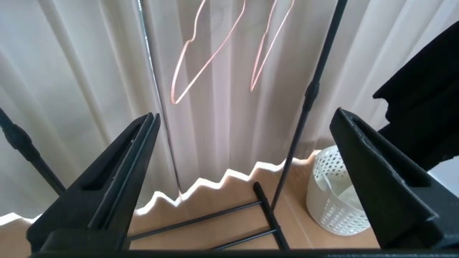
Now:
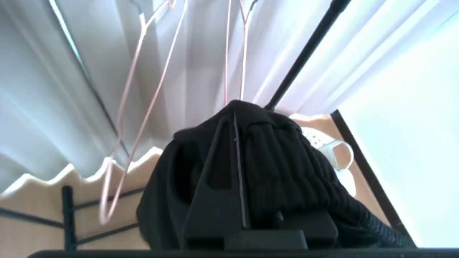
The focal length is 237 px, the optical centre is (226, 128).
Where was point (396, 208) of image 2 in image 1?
out of view
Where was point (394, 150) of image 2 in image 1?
out of view
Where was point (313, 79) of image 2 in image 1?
[351, 94]
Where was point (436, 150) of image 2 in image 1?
out of view
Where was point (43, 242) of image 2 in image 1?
out of view
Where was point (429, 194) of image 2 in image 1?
out of view
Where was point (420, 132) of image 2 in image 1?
out of view
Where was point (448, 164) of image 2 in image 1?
out of view
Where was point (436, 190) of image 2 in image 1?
out of view
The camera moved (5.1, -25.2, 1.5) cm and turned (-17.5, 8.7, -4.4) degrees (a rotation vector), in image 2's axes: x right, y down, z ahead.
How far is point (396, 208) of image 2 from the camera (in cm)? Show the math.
Same point in image 1: out of view, so can't triangulate
Depth ≈ 140.1 cm
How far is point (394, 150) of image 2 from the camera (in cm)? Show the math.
Same point in image 1: out of view, so can't triangulate
Depth ≈ 135.8 cm
